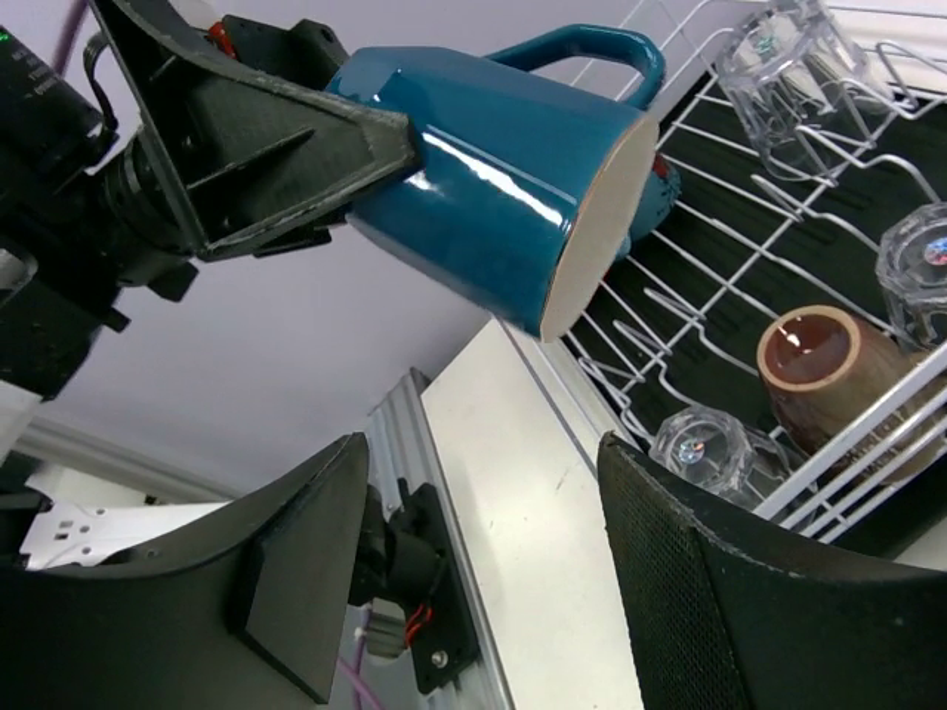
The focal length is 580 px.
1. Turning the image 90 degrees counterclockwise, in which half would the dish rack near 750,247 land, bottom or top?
top
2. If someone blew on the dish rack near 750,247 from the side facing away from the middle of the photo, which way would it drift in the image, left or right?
left
